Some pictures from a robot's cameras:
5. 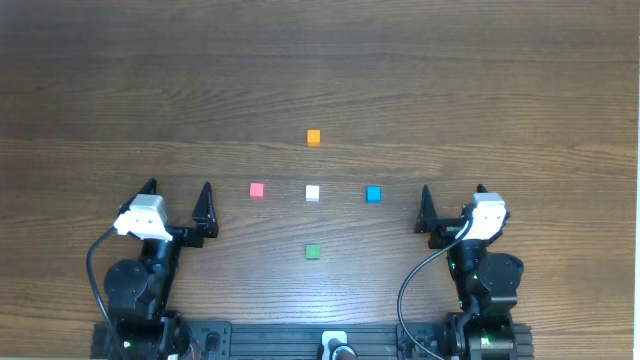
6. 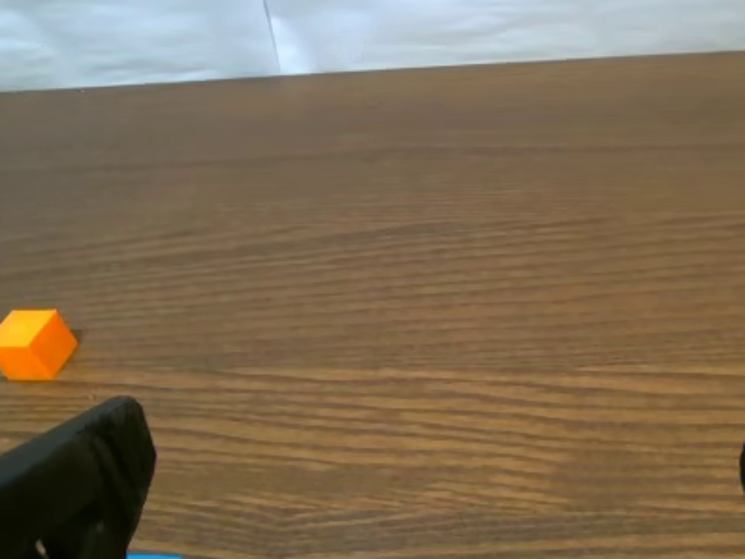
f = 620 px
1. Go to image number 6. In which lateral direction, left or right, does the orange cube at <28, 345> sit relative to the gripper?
left
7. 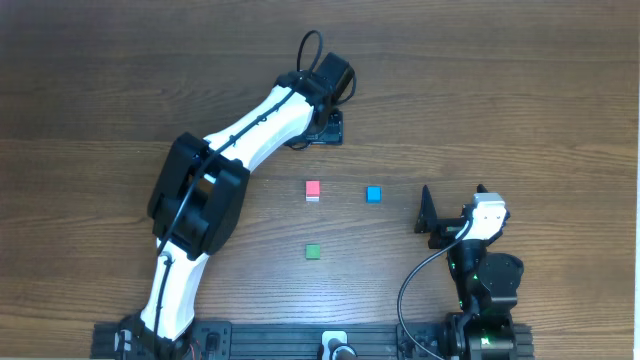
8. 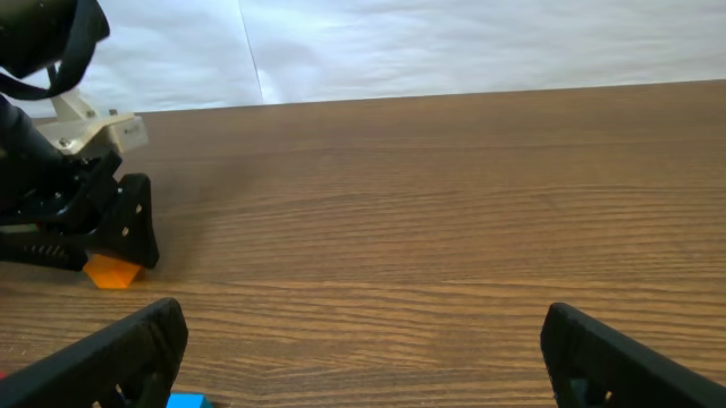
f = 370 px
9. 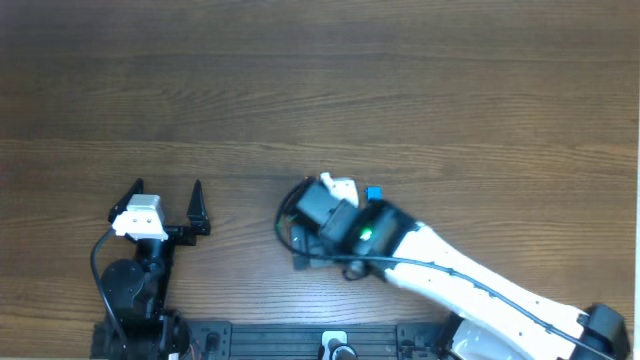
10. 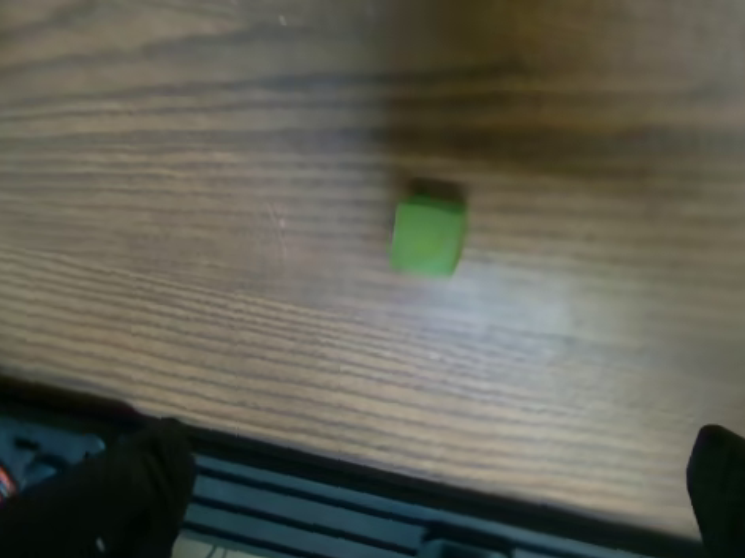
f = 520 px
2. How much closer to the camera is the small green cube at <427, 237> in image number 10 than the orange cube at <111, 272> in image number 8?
11.0cm
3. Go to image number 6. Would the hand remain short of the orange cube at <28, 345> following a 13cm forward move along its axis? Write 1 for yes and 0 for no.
1
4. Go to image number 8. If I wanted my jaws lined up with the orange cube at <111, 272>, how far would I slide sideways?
21.4cm left
